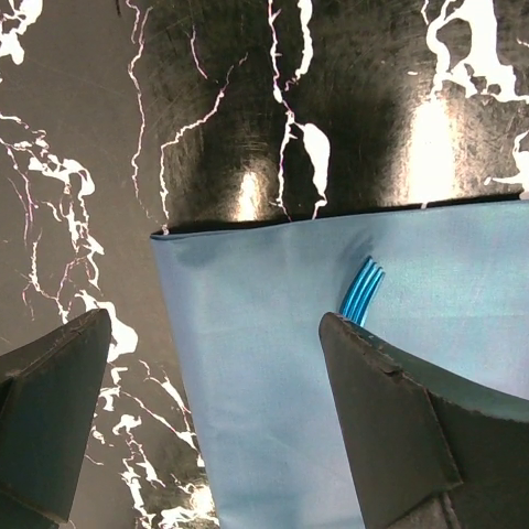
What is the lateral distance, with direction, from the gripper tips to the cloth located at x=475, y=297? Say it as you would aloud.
Right one hundred one millimetres
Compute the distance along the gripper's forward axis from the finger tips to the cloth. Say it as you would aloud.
Eighteen millimetres
